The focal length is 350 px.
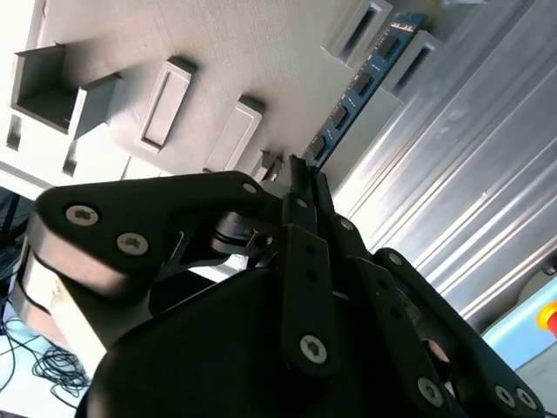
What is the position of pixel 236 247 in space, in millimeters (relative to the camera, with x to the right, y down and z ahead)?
(-14, 14, 116)

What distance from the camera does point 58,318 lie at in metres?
0.076

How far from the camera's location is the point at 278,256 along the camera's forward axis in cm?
9.4

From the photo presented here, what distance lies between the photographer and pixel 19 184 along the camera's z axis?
10.29 inches

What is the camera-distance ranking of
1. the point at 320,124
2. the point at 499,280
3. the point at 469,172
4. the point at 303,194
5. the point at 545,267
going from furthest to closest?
1. the point at 499,280
2. the point at 545,267
3. the point at 469,172
4. the point at 320,124
5. the point at 303,194

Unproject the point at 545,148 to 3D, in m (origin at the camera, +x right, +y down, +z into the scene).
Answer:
(0.187, -0.040, 0.238)

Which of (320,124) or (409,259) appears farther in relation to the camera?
(409,259)

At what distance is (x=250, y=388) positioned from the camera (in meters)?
0.061

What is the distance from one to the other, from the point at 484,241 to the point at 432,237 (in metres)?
0.044

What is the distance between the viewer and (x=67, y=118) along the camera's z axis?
201 millimetres

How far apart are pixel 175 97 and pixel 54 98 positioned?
7.3 centimetres

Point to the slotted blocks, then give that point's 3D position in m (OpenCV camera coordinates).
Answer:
(371, 30), at (0.048, -0.091, 0.177)

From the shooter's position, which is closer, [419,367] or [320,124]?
[419,367]

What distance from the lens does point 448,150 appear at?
9.43 inches

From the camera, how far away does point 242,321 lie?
0.073m

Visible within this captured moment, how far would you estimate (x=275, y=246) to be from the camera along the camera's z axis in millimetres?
100

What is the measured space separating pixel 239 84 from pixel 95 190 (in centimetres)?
14.9

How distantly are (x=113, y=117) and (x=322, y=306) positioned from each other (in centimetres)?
20.7
